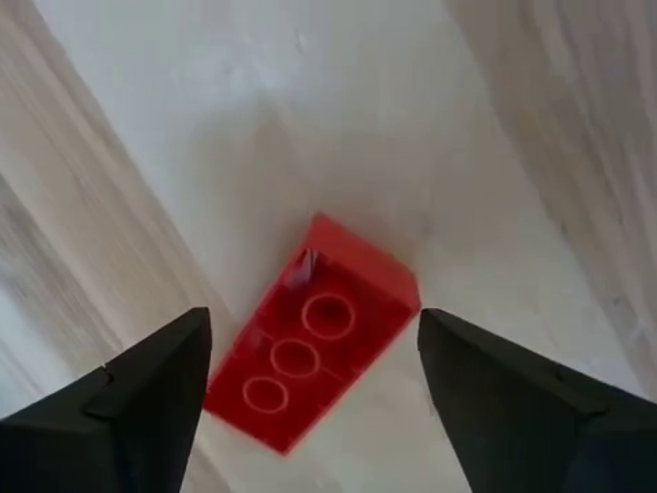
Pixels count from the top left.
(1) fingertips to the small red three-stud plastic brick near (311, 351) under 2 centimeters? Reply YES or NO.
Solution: YES
